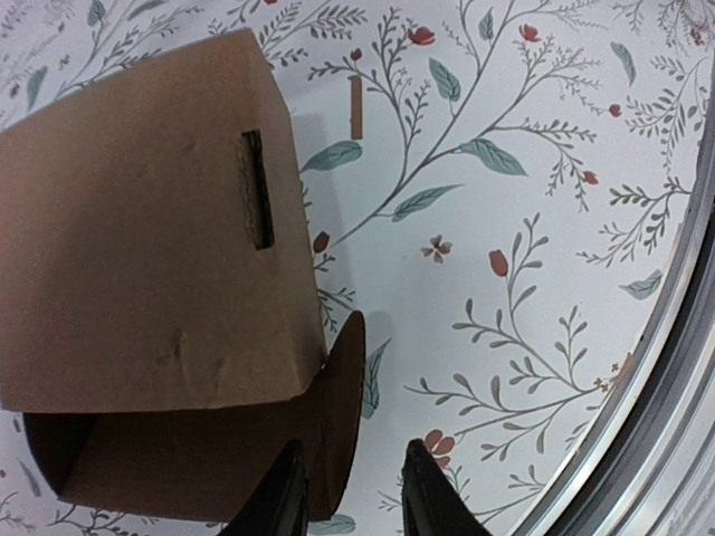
If you measured straight from the spot at pixel (144, 461) to the spot at pixel (508, 69) with a ruler, what would you get?
A) 9 in
B) 4 in
Answer:
A
distance from camera to the spot at pixel (578, 166)?
A) 12 in
B) 6 in
Answer:
B
The spot at pixel (514, 461) is how far from the camera?
A) 5 in
B) 11 in
Answer:
A
distance from camera to the spot at pixel (620, 276)?
A) 6 in
B) 3 in
Answer:
A
What's the depth of the spot at pixel (144, 461) in this frame?
A) 7 in
B) 13 in
C) 4 in
D) 21 in
Answer:
C
